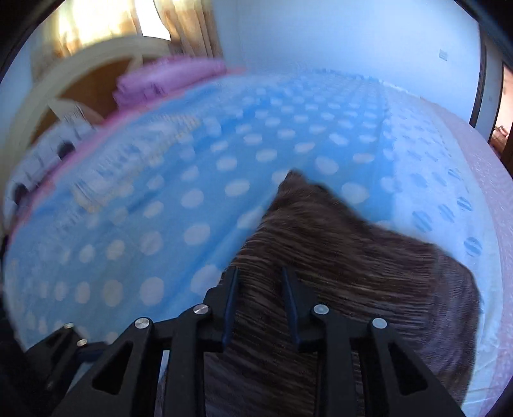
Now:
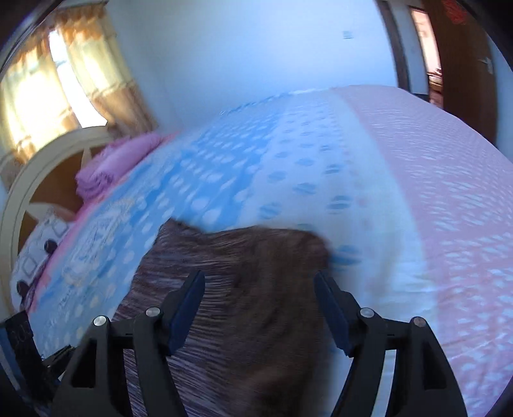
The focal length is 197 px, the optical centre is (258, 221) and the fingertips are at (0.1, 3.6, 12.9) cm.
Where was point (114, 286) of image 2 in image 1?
[160, 239]
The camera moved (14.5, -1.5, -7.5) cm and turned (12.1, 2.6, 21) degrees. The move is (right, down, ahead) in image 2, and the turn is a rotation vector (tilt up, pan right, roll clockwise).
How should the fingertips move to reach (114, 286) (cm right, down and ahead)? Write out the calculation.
In image 1: (160, 239)
Lens distortion: too large to triangulate
Depth ≈ 24.1 cm
Right of the camera ≈ -23.1 cm
Down from the camera ≈ 10.5 cm
From the fingertips = (right, down, depth) - fingertips = (-23.1, 10.5, 24.1) - (0.1, 3.6, 12.9) = (-23.2, 6.9, 11.2) cm
Between the fingers? no
